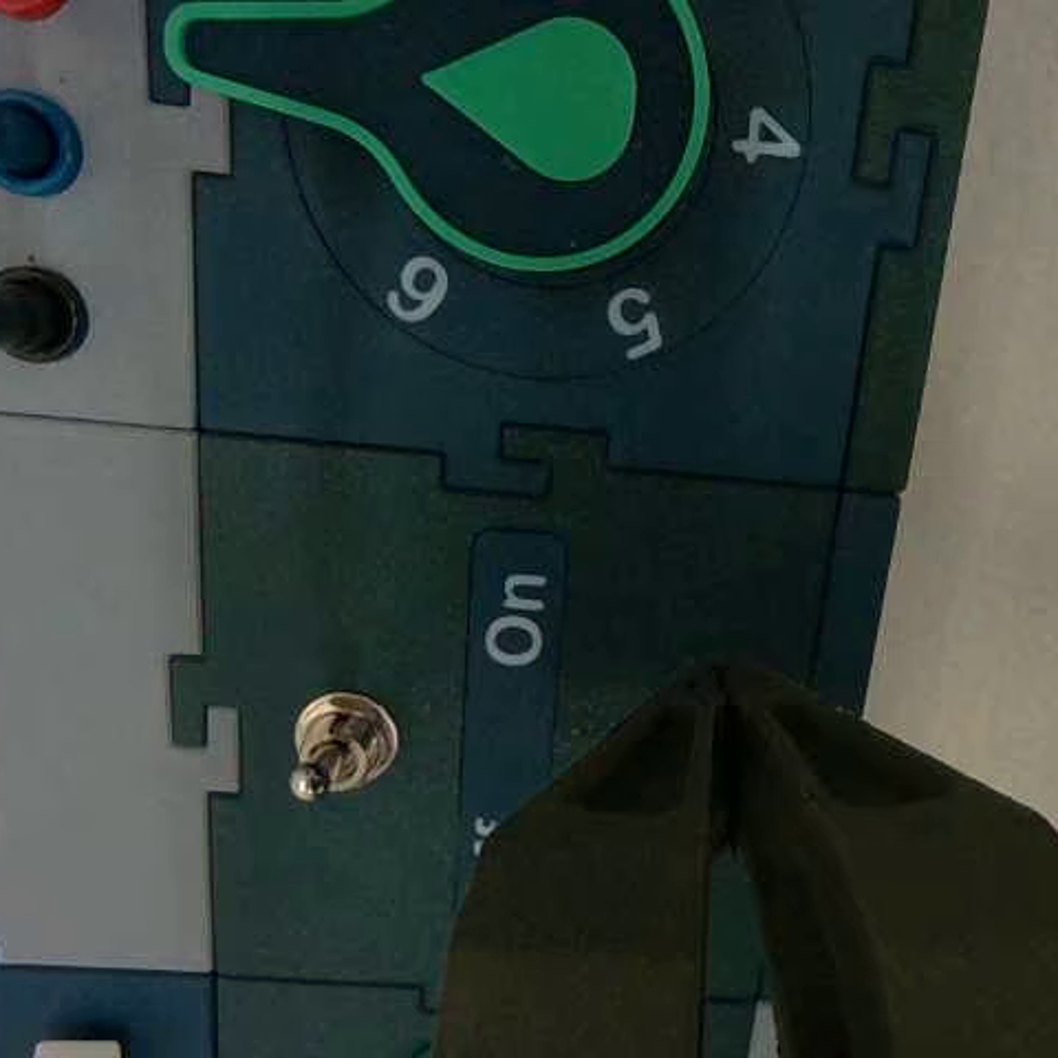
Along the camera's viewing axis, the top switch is 0.154 m out.
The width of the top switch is 0.017 m.
